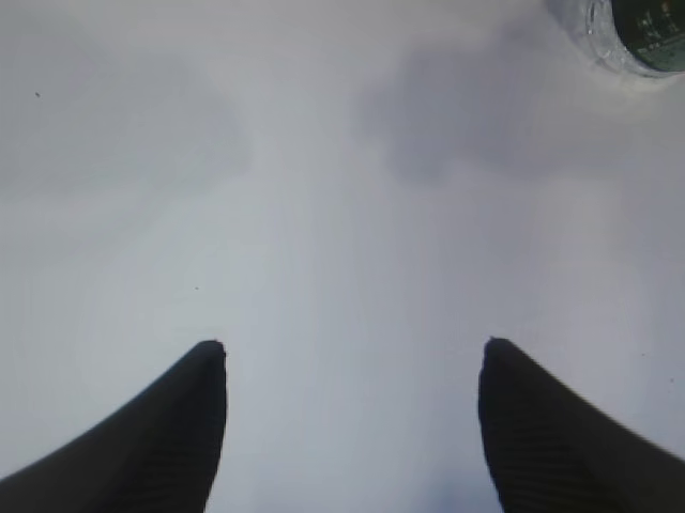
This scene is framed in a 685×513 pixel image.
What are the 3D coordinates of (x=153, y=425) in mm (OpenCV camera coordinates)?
(-30, 29, 83)

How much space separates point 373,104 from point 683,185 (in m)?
0.163

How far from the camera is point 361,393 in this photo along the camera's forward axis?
0.278 metres

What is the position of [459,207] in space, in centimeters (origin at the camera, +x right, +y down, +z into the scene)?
(5.9, -1.6, 26.5)

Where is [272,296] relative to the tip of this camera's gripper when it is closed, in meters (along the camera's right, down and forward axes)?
(-0.038, -0.002, 0.147)

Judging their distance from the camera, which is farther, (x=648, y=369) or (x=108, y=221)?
(x=648, y=369)

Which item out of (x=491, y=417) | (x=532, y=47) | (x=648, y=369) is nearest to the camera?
(x=491, y=417)

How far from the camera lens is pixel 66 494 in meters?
0.065

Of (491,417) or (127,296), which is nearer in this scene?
(491,417)

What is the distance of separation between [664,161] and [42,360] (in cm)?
32.7

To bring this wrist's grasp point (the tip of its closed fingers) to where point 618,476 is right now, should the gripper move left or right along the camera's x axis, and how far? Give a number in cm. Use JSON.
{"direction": "right", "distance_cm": 3.3}

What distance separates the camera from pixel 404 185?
0.262m

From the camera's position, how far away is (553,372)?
0.921 ft

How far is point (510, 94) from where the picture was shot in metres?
0.258

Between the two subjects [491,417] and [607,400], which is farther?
[607,400]

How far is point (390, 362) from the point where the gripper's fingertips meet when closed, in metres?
0.160

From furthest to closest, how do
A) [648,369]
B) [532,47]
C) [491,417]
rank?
1. [648,369]
2. [532,47]
3. [491,417]

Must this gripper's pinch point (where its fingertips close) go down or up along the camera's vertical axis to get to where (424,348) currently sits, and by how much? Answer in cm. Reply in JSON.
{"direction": "down", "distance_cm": 2.6}

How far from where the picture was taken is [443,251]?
0.878 feet

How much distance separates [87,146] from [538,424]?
0.782 ft

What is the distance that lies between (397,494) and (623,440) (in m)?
0.236

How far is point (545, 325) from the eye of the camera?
0.907 ft

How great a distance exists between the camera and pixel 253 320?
0.269 m

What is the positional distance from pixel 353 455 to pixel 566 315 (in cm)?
13.4

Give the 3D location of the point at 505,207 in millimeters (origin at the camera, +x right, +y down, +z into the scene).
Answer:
(82, -16, 266)

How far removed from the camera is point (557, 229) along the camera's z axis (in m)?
0.269
